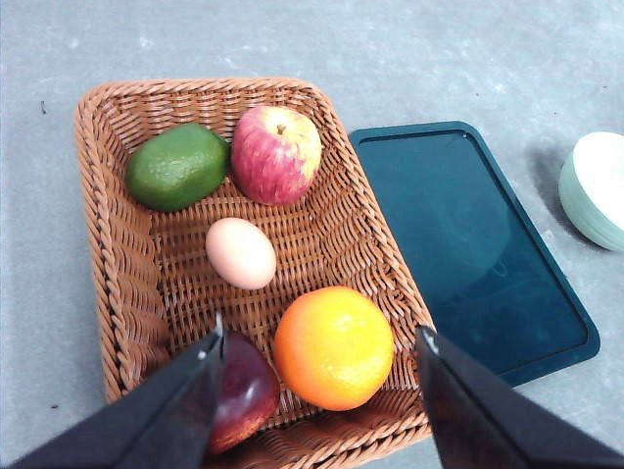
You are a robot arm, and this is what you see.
How distant is the surface at (302, 174) from the surface at (436, 149)? A rough figure will do.
Somewhere around 201 mm.

How distant is the surface at (246, 178) from the surface at (190, 46)? A rough figure will do.
Somewhere around 218 mm.

How distant is the surface at (563, 435) from the surface at (43, 326)? A rough figure will do.
Somewhere around 321 mm.

please estimate depth for the surface at (583, 72)
A rough figure will do.
About 632 mm from the camera.

